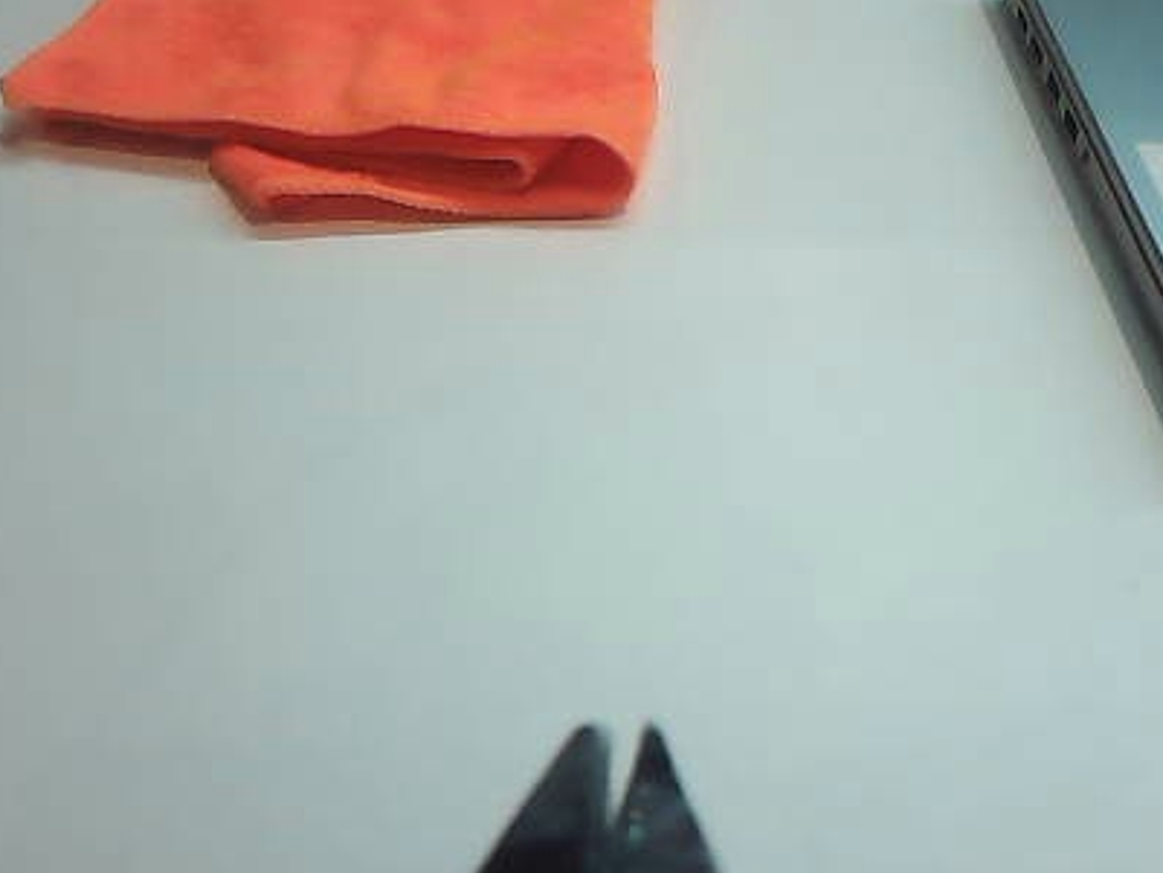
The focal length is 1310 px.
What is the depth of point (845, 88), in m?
0.404
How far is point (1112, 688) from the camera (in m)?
0.241
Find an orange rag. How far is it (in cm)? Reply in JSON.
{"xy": [378, 47], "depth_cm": 37.7}
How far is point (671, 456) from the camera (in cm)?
27.9
